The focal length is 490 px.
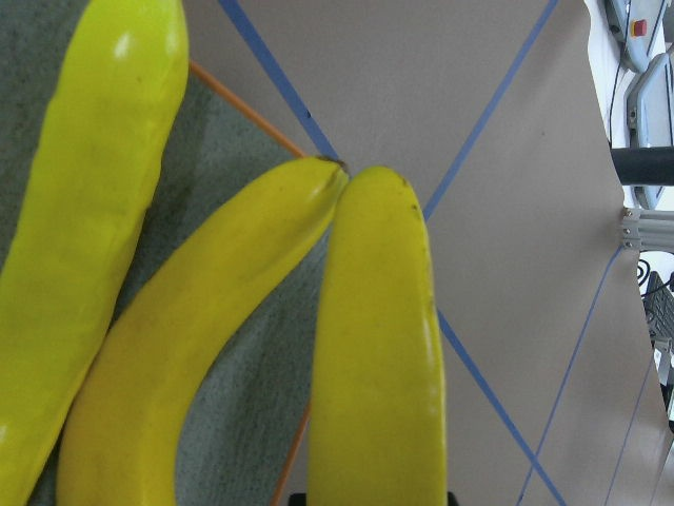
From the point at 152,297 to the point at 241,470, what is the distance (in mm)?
100

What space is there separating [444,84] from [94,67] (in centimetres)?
30.9

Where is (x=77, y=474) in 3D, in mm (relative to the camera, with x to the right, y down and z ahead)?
(-87, 74, 164)

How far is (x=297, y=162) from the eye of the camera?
20.3cm

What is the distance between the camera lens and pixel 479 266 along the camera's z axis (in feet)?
1.530

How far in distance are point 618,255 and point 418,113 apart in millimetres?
528

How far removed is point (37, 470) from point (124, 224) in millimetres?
87

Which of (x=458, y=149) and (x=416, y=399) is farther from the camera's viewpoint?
(x=458, y=149)

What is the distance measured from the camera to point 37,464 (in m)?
0.160

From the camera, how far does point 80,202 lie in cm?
15.2

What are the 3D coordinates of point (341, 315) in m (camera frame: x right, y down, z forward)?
(0.001, 0.016, 0.128)

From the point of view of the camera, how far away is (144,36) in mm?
154

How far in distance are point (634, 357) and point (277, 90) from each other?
862 millimetres

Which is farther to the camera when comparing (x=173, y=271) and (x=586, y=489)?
(x=586, y=489)

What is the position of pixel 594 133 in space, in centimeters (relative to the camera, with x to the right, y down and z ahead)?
(33.5, -15.8, 63.5)

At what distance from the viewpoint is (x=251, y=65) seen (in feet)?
0.892

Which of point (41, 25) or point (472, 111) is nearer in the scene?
point (41, 25)

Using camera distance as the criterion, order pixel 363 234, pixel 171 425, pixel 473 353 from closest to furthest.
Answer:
1. pixel 363 234
2. pixel 171 425
3. pixel 473 353

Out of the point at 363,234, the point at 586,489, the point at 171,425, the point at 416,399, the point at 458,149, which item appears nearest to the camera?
the point at 416,399

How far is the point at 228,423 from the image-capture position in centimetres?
22.0

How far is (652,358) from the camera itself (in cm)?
96.3

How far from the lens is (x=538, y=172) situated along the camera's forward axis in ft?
1.755

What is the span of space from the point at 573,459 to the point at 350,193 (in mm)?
713
